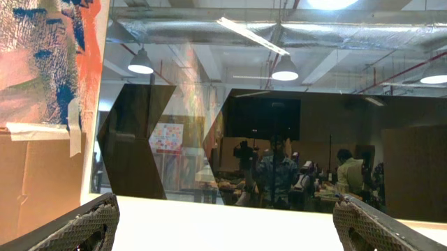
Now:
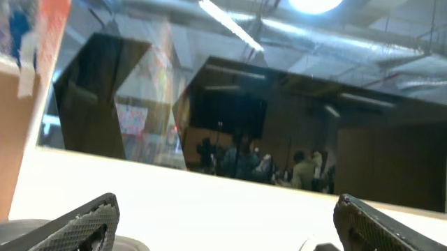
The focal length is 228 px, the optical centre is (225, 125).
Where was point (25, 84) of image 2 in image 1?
[74, 144]
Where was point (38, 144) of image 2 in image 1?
[90, 192]
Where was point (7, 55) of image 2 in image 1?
[58, 124]
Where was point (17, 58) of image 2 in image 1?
[66, 124]
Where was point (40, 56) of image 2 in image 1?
[84, 116]
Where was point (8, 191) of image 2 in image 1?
hidden
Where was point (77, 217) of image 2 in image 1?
on the gripper
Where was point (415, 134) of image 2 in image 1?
out of view
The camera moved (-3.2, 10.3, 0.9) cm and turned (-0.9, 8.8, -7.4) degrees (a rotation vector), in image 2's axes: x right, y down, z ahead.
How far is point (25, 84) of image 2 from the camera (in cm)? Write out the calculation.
Same point in image 1: (74, 144)
Lens distortion: small
Corrected for the turn = (74, 144) rotated by (0.9, -8.8, 7.4) degrees = (16, 118)
Shift in y = 118 - 84 = 34 px
Pixels from centre = 118 - 125 = -7 px
Depth = (focal length × move down - pixels from centre × move ahead) / shift = (228 × 10.3 - (-7) × 0.9) / 34 = (2348.4 - (-6.3)) / 34 = 2354.7 / 34 = 69.3 cm
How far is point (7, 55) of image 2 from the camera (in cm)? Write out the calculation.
Same point in image 1: (58, 124)
Lens distortion: small
Corrected for the turn = (58, 124) rotated by (0.9, -8.8, 7.4) degrees = (-1, 93)
Shift in y = 93 - 55 = 38 px
Pixels from centre = 93 - 125 = -32 px
Depth = (focal length × move down - pixels from centre × move ahead) / shift = (228 × 10.3 - (-32) × 0.9) / 38 = (2348.4 - (-28.8)) / 38 = 2377.2 / 38 = 62.6 cm
